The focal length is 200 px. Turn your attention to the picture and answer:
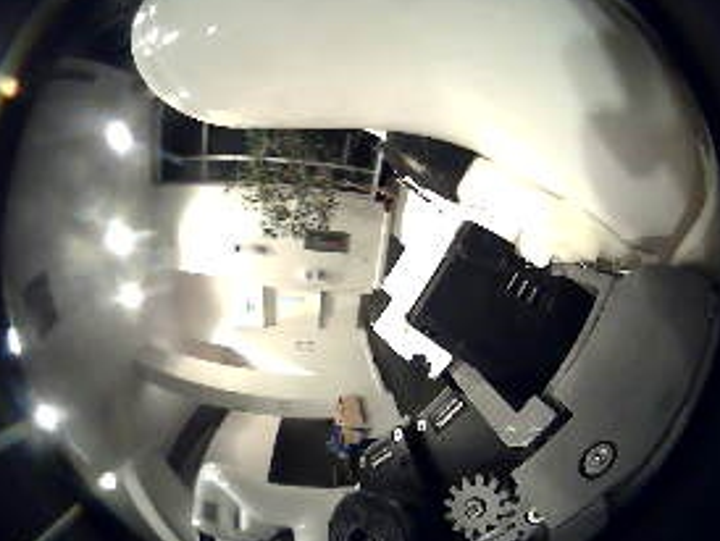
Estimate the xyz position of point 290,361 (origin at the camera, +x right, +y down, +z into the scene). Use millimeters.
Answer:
(-1194, 1580, 3235)

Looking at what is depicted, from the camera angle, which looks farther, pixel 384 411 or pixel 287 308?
pixel 287 308

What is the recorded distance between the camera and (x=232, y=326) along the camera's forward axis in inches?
118.24

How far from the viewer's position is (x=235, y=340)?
120.03 inches

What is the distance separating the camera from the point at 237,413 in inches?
121.66

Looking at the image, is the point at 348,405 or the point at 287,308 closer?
the point at 348,405

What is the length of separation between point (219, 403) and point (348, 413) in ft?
6.587

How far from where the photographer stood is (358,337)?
349.7 cm

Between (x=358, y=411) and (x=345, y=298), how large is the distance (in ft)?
5.573

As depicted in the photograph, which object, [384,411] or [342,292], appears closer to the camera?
[384,411]

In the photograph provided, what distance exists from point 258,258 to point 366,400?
252.0 cm

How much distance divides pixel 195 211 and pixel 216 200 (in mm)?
385

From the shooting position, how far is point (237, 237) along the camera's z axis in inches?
103.09

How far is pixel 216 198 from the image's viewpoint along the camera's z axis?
2345 mm

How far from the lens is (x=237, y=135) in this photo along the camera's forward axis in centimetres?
210.3

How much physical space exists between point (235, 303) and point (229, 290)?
23.5cm

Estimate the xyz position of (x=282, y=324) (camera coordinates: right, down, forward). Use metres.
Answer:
(-1.278, 0.909, 3.181)

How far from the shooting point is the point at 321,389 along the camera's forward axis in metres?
2.621

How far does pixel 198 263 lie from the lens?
2.572 metres

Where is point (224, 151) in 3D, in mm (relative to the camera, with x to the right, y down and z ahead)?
(-1910, -1609, 2149)

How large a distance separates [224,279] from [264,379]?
1618 mm
